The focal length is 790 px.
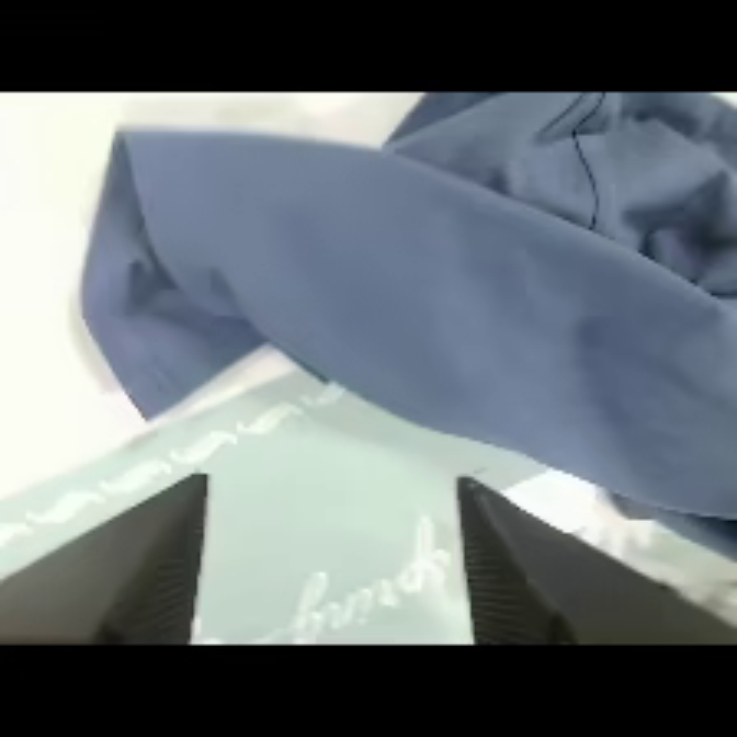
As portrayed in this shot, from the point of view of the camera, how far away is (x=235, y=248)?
13.66 inches

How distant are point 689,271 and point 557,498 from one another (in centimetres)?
14.6

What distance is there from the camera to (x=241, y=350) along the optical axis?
1.235ft

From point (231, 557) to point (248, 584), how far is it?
18mm

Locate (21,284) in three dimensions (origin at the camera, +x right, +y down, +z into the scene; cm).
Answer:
(-13.9, -4.2, 34.2)

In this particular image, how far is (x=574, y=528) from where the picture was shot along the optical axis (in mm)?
462

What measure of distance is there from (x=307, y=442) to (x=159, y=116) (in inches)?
6.60

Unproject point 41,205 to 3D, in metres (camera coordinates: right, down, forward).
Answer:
(-0.130, -0.075, 0.338)

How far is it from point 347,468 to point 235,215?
0.469 feet

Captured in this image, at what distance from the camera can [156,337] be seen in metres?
0.36

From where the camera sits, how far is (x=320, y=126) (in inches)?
14.40

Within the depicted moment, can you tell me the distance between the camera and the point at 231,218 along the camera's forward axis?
0.34m

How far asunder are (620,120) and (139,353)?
270 millimetres

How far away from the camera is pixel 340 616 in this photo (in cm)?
42.8

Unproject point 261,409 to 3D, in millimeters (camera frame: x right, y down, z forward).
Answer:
(-40, 14, 387)

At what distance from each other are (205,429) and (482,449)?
5.91 inches

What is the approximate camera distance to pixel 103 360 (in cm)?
35.9

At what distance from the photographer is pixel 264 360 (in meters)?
0.38
